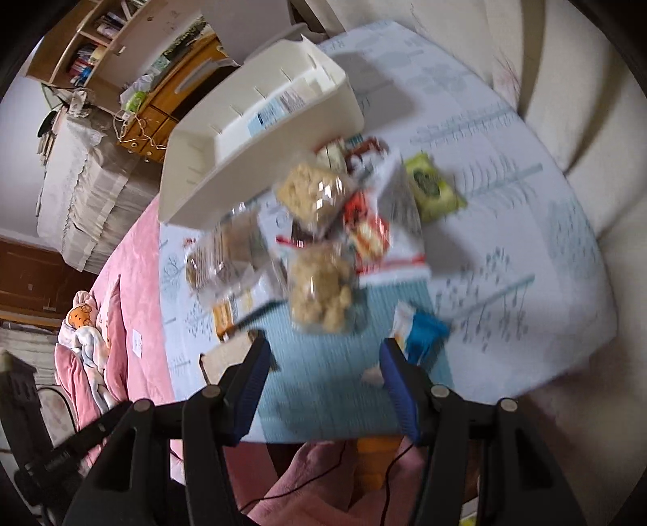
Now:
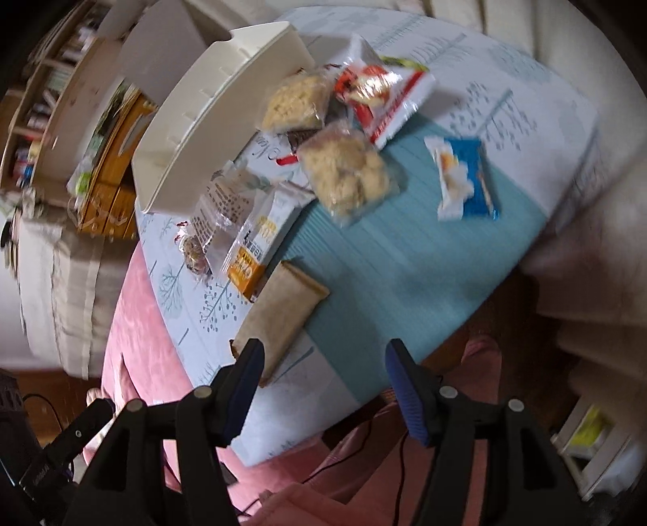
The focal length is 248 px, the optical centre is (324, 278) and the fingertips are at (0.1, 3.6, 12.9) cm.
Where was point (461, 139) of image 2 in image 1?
[435, 315]
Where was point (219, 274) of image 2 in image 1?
[207, 303]
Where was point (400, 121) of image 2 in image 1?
[385, 279]
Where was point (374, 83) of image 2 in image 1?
[372, 240]
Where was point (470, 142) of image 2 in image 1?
[441, 324]
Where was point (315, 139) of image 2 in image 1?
[306, 251]
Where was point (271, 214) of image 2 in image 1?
[253, 290]
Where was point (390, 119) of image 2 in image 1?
[378, 272]
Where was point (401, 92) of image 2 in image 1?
[392, 261]
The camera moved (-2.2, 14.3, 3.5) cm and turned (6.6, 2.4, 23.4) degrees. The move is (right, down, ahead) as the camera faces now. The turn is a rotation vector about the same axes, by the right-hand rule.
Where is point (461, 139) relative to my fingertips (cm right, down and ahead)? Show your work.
Match in image 1: (435, 315)
Lens distortion: too large to triangulate
Depth by eye ~ 16.5 cm
Right of the camera ~ 11.8 cm
Down from the camera ~ -12.0 cm
Offset = (right, down, depth) - fingertips = (11.8, -12.0, 16.5) - (0.1, 3.6, 12.9) = (11.7, -15.6, 3.6) cm
Would closing now pinch that exact spot? no
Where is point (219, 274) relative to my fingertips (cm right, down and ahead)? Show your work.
Match in image 1: (207, 303)
Lens distortion: too large to triangulate
Depth by eye ~ 26.0 cm
Right of the camera ~ -11.7 cm
Down from the camera ~ -0.4 cm
Offset = (right, down, depth) - fingertips = (-11.7, -0.4, 26.0) - (0.1, 3.6, 12.9) = (-11.8, -4.0, 13.1) cm
Would closing now pinch that exact spot? no
